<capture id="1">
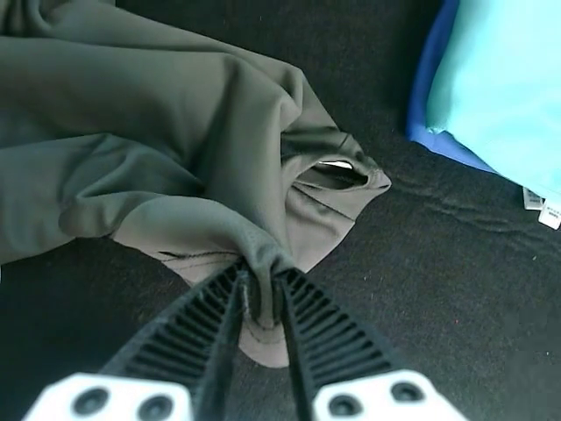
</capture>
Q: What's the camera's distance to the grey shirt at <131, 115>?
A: 209 millimetres
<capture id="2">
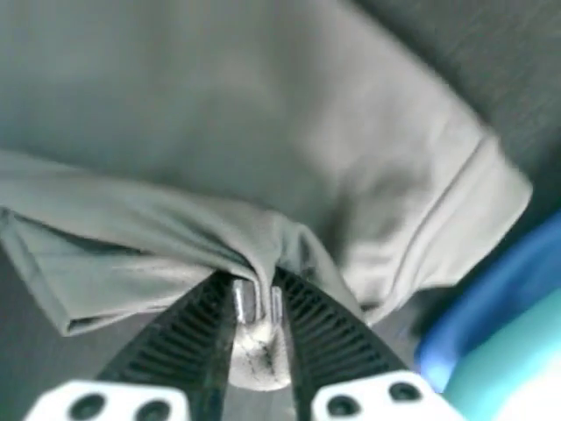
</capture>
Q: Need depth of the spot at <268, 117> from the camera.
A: 148 millimetres
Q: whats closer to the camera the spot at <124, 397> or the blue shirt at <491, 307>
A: The spot at <124, 397>
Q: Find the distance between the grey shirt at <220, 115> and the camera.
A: 147 millimetres
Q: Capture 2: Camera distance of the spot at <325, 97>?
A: 147 millimetres
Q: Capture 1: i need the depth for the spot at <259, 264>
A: 127 millimetres
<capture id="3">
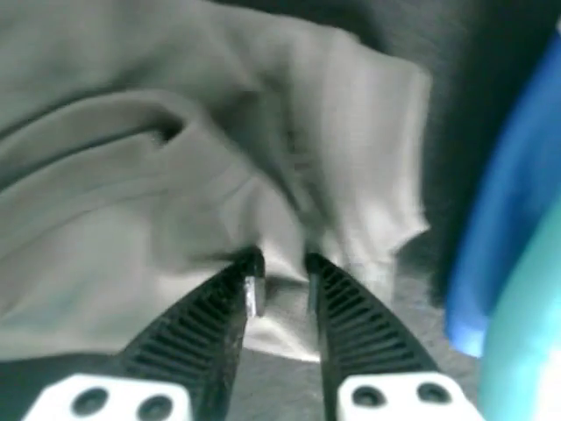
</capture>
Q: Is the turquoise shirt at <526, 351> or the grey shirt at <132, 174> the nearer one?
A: The turquoise shirt
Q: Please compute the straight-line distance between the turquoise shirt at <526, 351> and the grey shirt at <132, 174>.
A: 124 millimetres
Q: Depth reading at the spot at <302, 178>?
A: 129 millimetres
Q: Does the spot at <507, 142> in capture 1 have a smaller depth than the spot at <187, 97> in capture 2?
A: No
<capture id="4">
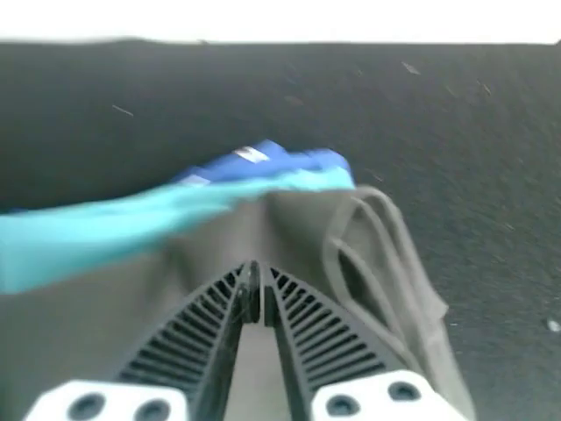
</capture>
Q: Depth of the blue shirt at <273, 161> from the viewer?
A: 227 millimetres
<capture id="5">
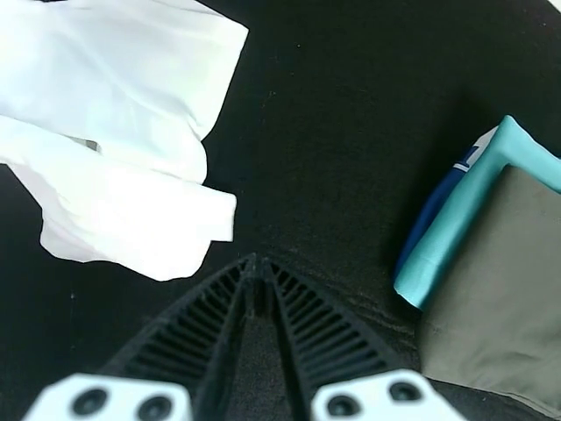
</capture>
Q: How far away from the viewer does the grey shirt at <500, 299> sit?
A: 261 millimetres
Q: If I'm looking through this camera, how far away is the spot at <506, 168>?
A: 258 millimetres
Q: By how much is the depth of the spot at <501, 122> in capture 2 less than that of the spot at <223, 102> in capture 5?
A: 132 millimetres
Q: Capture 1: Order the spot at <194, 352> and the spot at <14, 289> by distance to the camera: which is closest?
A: The spot at <194, 352>
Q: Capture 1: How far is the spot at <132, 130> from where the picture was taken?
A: 212 millimetres
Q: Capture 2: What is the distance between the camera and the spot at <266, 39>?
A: 140 millimetres
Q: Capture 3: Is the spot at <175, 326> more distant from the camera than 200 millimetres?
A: No
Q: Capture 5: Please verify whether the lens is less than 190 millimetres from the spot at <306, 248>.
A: No
